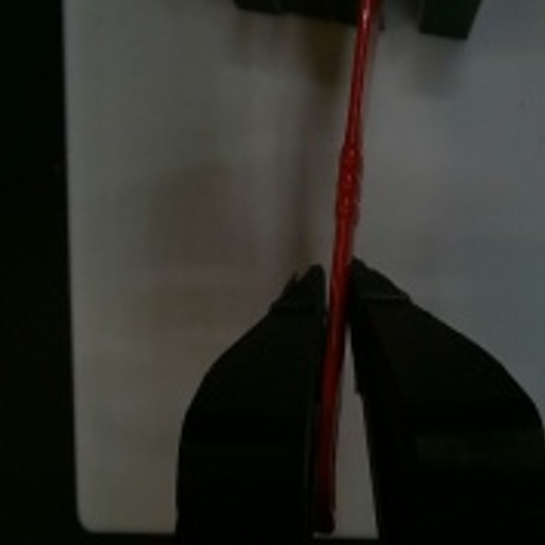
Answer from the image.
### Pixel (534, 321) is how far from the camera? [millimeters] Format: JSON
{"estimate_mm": 191}

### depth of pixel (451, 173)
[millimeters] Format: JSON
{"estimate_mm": 199}

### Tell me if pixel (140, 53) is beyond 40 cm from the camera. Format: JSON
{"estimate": false}

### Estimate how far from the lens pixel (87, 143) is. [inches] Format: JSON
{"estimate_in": 9.5}

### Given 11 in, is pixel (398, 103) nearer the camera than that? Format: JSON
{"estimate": true}

